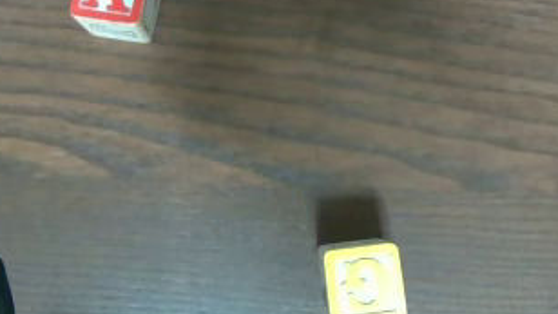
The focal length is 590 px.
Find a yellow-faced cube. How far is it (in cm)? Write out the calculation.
Position in the image: (357, 264)
Opposite edges: (327, 289), (401, 279)
Size in the image = sqrt((401 - 327)**2 + (289 - 279)**2) = 75 px
True size ~ 2.9 cm
Distance = focal length * true size / size in the image = 590 * 2.9 / 75 = 22.8 cm
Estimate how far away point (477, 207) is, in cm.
26.9
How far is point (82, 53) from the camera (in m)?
0.274
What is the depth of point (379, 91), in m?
0.278
